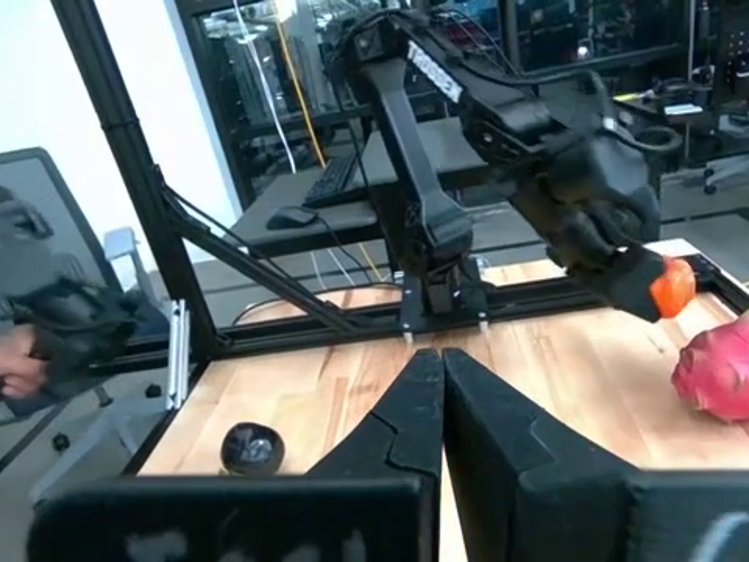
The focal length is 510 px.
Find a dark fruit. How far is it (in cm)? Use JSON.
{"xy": [252, 442], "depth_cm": 49.6}
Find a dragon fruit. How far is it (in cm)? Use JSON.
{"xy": [748, 359], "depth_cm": 43.6}
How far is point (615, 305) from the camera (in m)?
0.493
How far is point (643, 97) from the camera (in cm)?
242.6
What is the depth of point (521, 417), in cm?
7.1
